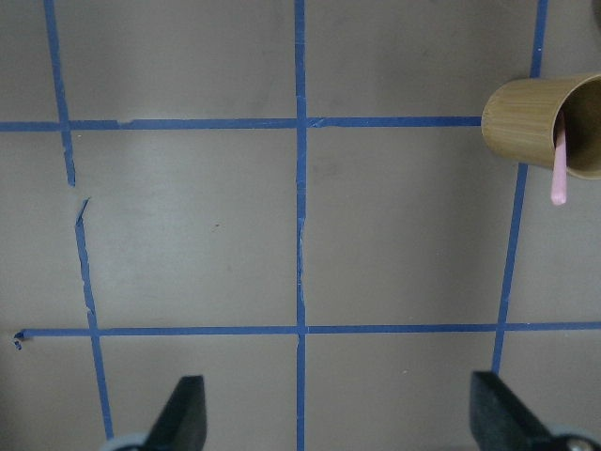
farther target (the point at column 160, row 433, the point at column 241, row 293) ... point at column 241, row 293
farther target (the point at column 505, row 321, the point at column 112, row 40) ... point at column 505, row 321
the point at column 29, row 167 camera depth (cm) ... 46.0
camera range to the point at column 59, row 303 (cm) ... 50.4
